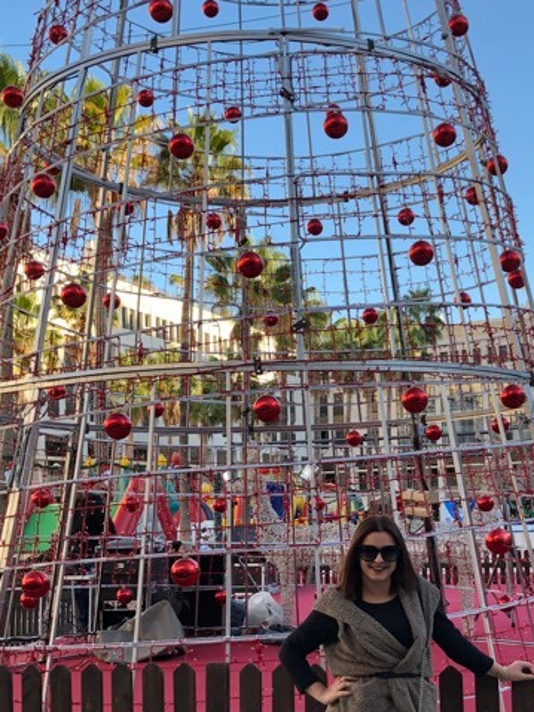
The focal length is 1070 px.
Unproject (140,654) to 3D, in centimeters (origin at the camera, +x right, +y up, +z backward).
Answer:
(-117, -275, -972)

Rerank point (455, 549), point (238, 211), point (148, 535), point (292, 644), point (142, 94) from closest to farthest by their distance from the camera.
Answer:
point (292, 644) < point (148, 535) < point (142, 94) < point (238, 211) < point (455, 549)

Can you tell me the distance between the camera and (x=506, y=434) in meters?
9.78

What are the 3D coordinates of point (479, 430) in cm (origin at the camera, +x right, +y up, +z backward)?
(215, -75, -1066)

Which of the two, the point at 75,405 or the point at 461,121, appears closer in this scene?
the point at 461,121

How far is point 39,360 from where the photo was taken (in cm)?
743

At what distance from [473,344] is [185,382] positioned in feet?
13.2

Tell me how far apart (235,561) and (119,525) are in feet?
8.66

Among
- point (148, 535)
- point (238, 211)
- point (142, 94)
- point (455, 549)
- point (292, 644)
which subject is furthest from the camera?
point (455, 549)

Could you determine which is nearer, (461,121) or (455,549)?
(461,121)

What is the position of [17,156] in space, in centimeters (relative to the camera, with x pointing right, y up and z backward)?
(-185, 147, -831)

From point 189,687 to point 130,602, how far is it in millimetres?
6414

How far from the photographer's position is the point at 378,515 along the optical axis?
402 cm

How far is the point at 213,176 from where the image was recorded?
75.6ft

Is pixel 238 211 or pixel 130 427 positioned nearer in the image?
pixel 130 427

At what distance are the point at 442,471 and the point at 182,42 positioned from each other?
3.52 meters

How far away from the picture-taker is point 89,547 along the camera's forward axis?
12.1 metres

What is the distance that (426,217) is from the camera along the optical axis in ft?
27.6

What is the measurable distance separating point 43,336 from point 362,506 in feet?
26.4

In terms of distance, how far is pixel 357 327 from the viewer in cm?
841

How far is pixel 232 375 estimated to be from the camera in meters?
8.21

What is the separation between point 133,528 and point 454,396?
4.37 metres

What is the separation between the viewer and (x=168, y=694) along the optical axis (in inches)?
314
